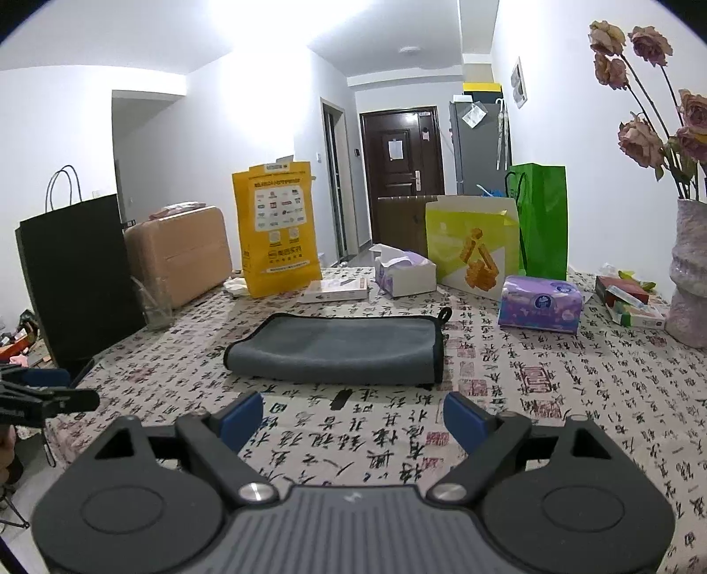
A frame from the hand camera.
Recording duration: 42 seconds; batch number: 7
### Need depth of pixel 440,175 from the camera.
about 445.7 cm

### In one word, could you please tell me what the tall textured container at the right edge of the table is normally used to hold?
Flowers

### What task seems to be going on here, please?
A robotic gripper seems to be facing a folded grey item with black edging, perhaps to handle or fold it.

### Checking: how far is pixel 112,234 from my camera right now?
about 56.4 cm

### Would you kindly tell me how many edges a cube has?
12 edges

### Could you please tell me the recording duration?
42 seconds

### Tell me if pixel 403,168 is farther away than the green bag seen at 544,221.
yep

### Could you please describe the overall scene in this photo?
The photo shows an indoor room with white walls and a large table covered in a cloth printed with dark characters and red seal-like marks. Bags, boxes, tissue packs and a folded grey item with black edging are on the table, with dried-looking flowers on the right. A dark door is visible in the background, and black gripper parts with blue pads are in the foreground.

